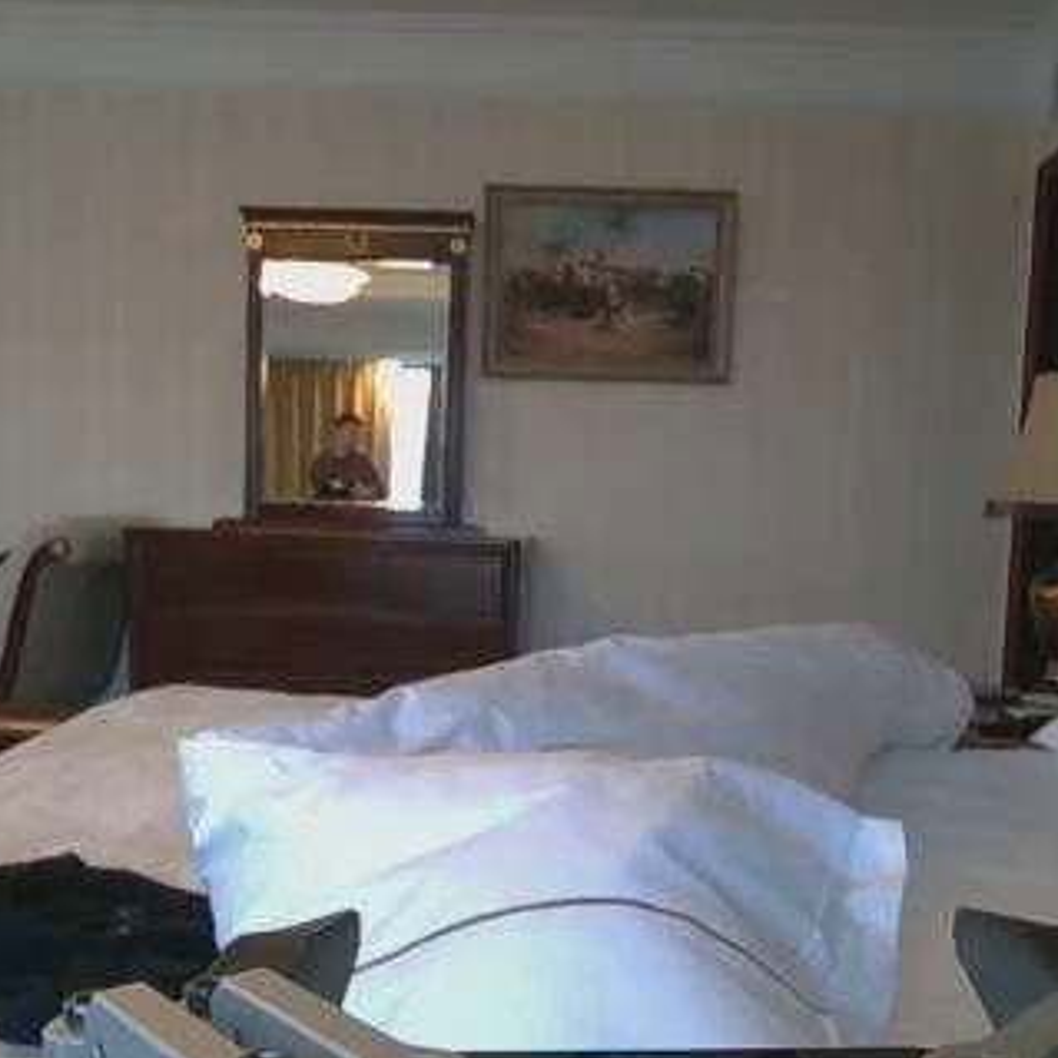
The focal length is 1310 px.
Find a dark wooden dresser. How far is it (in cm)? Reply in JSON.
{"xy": [286, 605], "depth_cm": 363.3}
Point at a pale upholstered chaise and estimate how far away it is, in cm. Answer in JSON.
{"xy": [21, 628], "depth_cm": 341.4}
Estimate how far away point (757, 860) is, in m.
0.762
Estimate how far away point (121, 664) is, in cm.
387.6
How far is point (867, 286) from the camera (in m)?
3.926
